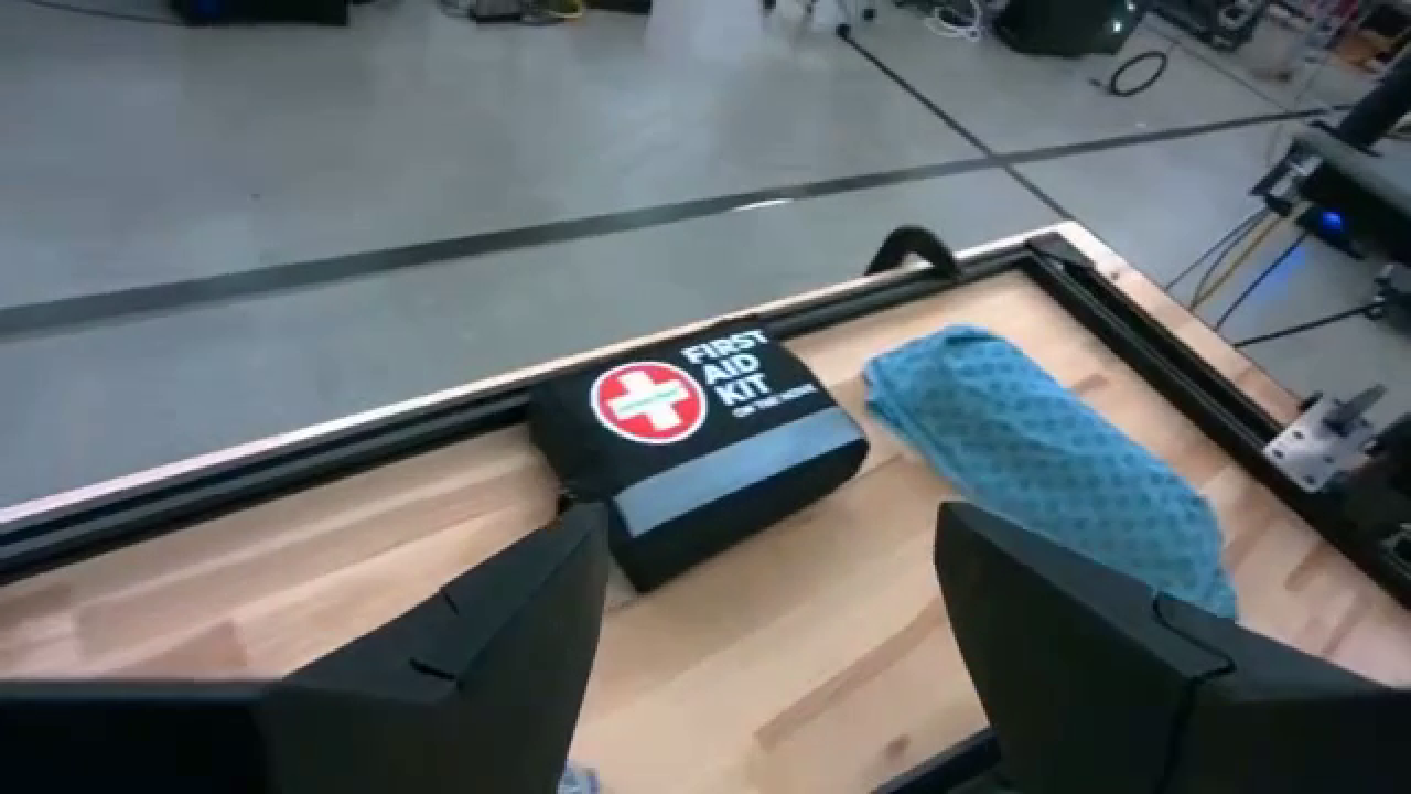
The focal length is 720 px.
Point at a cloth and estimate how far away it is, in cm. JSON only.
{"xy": [1037, 459], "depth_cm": 49.6}
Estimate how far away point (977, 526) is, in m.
0.095
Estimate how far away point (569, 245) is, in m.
1.973
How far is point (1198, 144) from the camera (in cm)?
402.2
